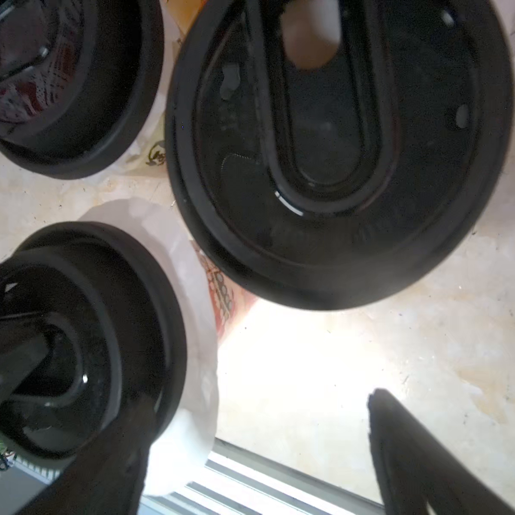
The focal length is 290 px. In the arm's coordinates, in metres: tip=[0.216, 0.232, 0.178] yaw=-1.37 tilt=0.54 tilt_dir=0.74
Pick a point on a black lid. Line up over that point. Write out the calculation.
Black lid: at (337, 167)
Spot straight below the gripper: (315, 312)
Gap right in the image ~ 0.025 m
Gap up in the image ~ 0.071 m
Image right, in the arm's axes = (cos(yaw), sin(yaw)) = (cos(-1.37), sin(-1.37)) = (0.199, -0.980)
Image up, in the arm's axes = (-sin(yaw), cos(yaw)) = (0.980, 0.199)
Move = gap right * image right + gap up * image up = 0.025 * (0.199, -0.980) + 0.071 * (0.980, 0.199) = (0.075, -0.010) m
New position = tip + move = (0.216, 0.232) + (0.075, -0.010) = (0.291, 0.222) m
Length of the move = sqrt(0.075**2 + (-0.010)**2) = 0.076 m
Lined up before the move (within 0.02 m)? 0.076 >= 0.02, so no
